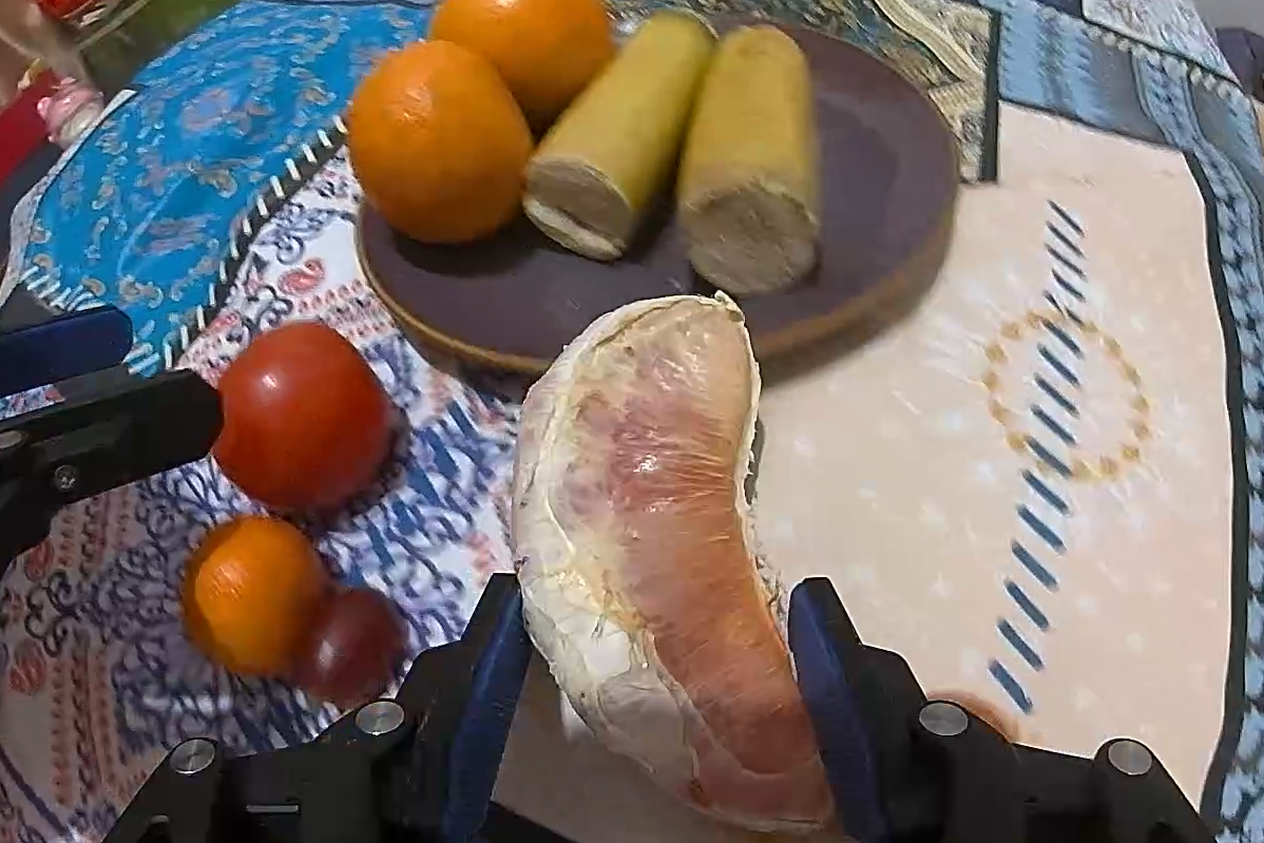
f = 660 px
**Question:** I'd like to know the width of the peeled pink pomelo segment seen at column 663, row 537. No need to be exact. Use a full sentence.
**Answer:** Side to side, the width of the peeled pink pomelo segment seen at column 663, row 537 is about 4 cm.

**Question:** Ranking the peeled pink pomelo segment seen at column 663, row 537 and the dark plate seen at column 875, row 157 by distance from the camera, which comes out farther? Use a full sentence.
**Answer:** Out of the peeled pink pomelo segment seen at column 663, row 537 and the dark plate seen at column 875, row 157, the one further from the camera is the dark plate.

